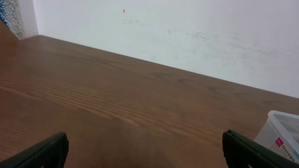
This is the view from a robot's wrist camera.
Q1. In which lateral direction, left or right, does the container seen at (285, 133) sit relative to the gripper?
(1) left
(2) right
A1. (2) right

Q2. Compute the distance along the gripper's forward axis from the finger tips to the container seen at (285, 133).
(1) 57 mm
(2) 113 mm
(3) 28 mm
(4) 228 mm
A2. (2) 113 mm

